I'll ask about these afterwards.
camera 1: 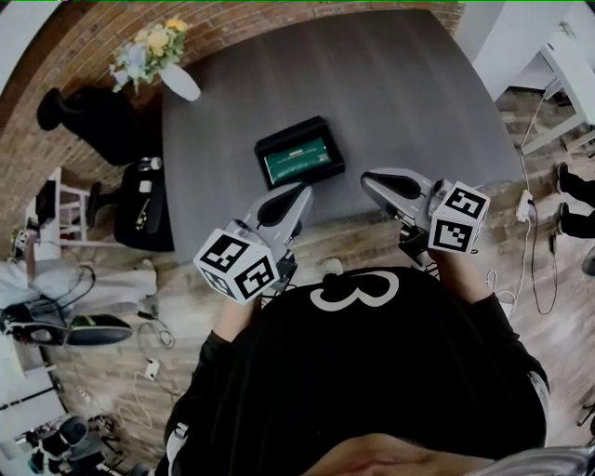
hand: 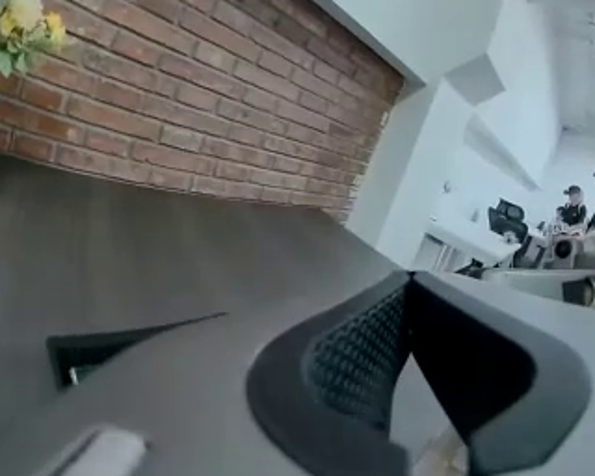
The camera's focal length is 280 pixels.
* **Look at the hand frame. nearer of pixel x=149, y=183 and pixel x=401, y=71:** pixel x=149, y=183
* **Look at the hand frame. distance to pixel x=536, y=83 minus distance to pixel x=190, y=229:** 0.857 m
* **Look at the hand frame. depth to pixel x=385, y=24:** 0.689 m
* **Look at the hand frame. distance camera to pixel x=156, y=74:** 0.634 m
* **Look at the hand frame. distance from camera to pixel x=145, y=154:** 0.734 m
